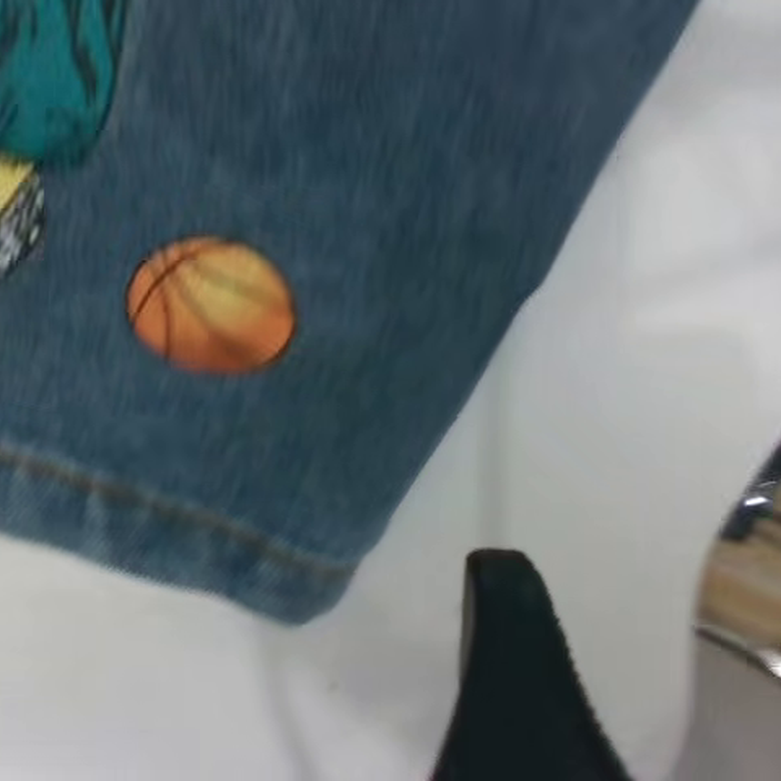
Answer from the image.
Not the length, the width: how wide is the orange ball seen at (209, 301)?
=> 28 mm
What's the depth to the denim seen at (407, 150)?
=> 163 mm
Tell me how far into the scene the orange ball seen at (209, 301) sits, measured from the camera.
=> 172 mm
